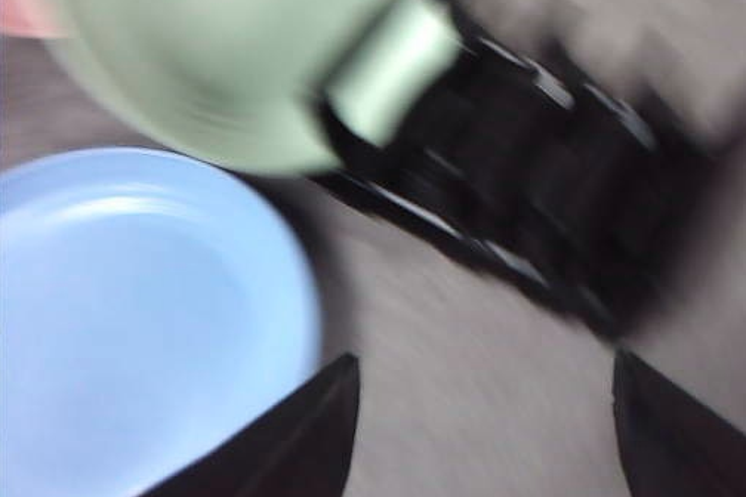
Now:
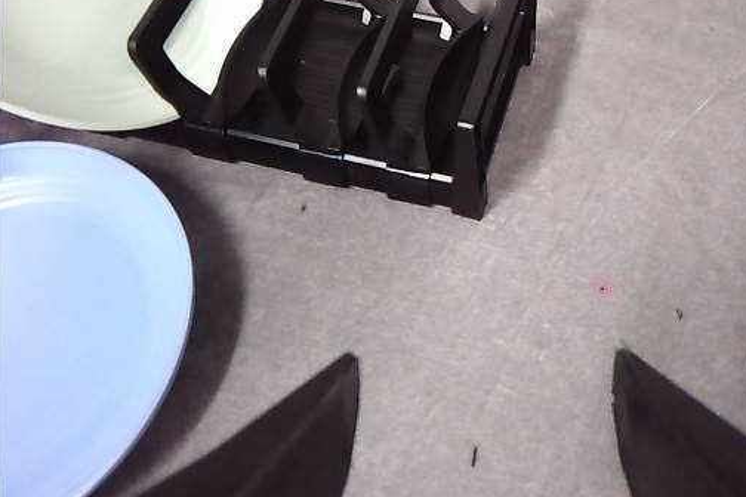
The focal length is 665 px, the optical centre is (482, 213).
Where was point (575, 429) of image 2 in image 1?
out of view
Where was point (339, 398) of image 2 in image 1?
on the gripper
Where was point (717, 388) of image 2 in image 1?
out of view
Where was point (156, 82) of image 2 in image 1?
[330, 138]
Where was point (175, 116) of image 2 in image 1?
[336, 167]
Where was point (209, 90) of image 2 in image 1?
[374, 140]
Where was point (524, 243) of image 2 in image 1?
hidden
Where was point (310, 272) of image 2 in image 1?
[435, 376]
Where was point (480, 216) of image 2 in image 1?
hidden
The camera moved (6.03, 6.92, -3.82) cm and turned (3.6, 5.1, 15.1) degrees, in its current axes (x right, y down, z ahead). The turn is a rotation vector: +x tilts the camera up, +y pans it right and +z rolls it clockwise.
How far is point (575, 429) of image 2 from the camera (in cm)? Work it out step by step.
Same point in image 1: out of view, so can't triangulate
Depth by eye ≈ 29.1 cm
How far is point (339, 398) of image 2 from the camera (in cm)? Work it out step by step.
Same point in image 1: it moves with the camera, so can't triangulate
Depth by eye ≈ 10.7 cm
